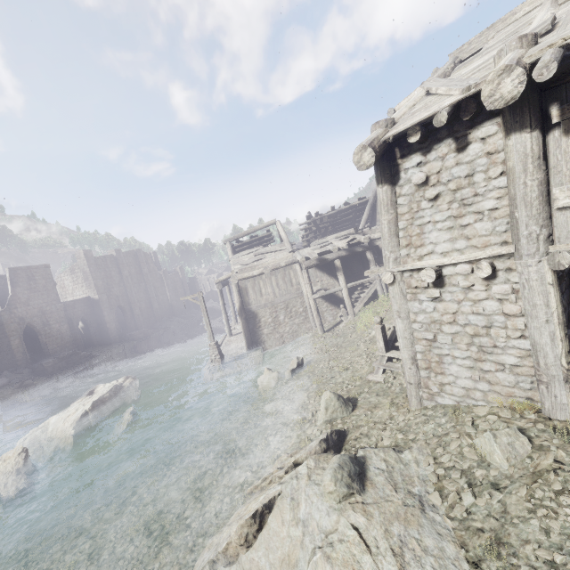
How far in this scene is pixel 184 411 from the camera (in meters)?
14.8

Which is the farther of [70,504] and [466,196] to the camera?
[70,504]

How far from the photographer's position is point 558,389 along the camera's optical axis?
4918 millimetres

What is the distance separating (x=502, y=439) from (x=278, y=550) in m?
4.23

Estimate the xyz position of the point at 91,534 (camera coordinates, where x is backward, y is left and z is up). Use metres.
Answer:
(-8.09, 5.50, -7.09)

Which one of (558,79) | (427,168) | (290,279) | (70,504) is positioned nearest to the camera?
(558,79)

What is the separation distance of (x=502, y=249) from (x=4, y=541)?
15866 mm

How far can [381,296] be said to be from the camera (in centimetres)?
1905

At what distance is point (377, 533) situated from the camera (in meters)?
4.36

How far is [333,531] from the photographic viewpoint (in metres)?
4.69

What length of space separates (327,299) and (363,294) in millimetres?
3035

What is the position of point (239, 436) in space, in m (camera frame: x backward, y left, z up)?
(-10.38, 1.67, -5.53)

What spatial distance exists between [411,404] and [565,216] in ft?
16.8

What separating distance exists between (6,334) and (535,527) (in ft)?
123

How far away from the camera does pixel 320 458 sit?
6273 mm

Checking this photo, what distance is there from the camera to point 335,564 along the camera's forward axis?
411 cm

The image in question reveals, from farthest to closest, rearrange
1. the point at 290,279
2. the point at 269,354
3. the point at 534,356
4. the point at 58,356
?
the point at 58,356, the point at 290,279, the point at 269,354, the point at 534,356

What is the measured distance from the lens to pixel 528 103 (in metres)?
4.54

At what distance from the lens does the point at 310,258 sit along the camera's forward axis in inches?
741

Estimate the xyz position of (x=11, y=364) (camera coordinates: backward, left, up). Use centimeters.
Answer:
(-2733, 2626, -764)

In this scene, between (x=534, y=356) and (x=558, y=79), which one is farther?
(x=534, y=356)

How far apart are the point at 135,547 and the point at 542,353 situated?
10004mm

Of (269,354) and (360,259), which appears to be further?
(360,259)
